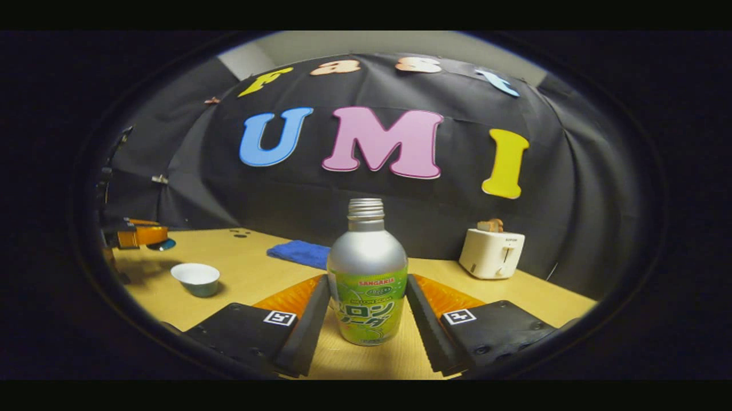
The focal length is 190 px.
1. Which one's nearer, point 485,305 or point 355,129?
Point 485,305.
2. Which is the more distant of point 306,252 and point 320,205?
Point 320,205.
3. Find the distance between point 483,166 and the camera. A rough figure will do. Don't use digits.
Four hundred ninety-six millimetres.
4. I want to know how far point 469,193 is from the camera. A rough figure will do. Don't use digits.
Five hundred twenty millimetres.
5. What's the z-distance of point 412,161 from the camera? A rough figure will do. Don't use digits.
Five hundred twenty-nine millimetres.
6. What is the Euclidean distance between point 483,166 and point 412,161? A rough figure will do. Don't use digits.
Two hundred forty-six millimetres.
